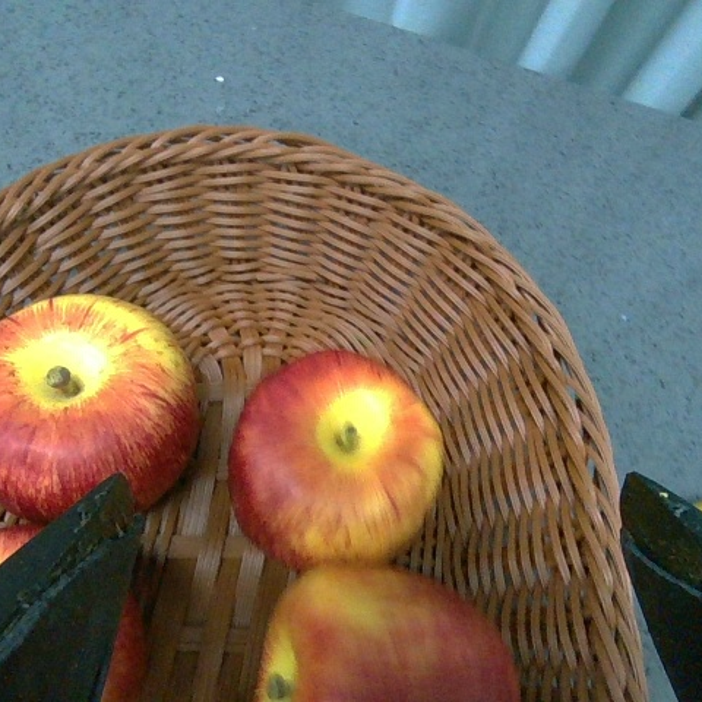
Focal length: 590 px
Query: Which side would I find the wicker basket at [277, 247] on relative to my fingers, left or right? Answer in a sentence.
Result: With the gripper as reference, the wicker basket sits to the left.
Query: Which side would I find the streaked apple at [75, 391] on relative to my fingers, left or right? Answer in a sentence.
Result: With the gripper as reference, the streaked apple at [75, 391] sits to the left.
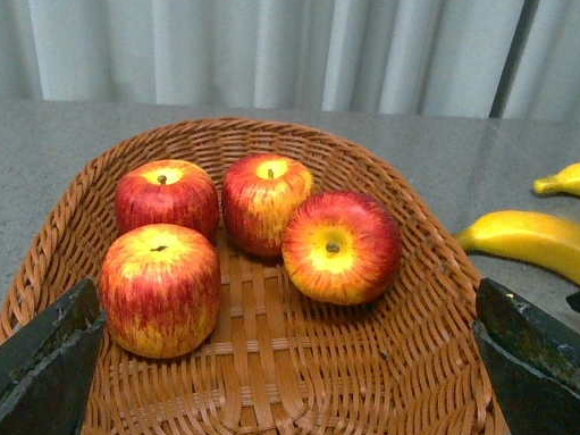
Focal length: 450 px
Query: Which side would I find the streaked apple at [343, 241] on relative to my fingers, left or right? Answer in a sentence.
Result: With the gripper as reference, the streaked apple at [343, 241] sits to the right.
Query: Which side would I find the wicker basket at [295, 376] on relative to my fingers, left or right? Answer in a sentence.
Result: With the gripper as reference, the wicker basket sits to the right.
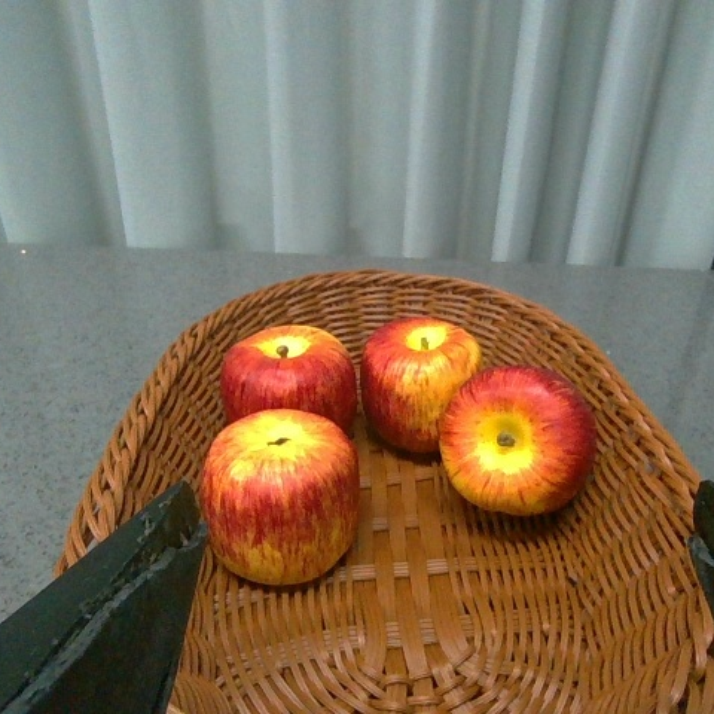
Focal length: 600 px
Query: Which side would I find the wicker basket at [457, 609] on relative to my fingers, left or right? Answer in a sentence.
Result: With the gripper as reference, the wicker basket sits to the right.
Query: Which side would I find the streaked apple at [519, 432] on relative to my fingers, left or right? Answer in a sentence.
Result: With the gripper as reference, the streaked apple at [519, 432] sits to the right.
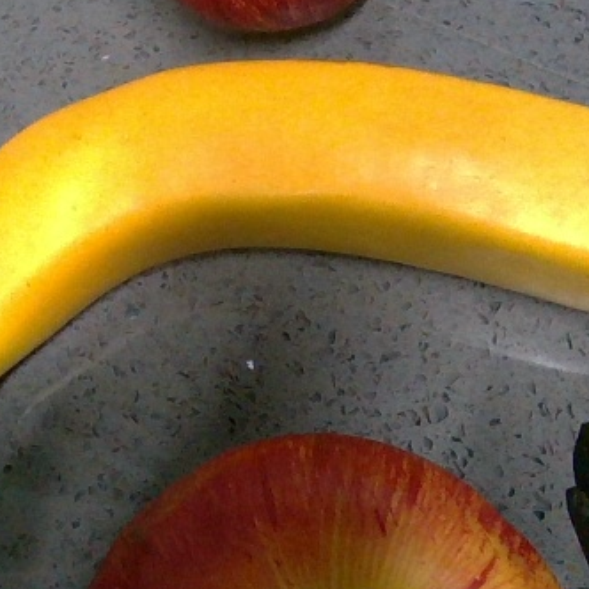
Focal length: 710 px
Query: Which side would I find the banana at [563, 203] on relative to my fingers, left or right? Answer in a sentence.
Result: With the gripper as reference, the banana at [563, 203] sits to the right.
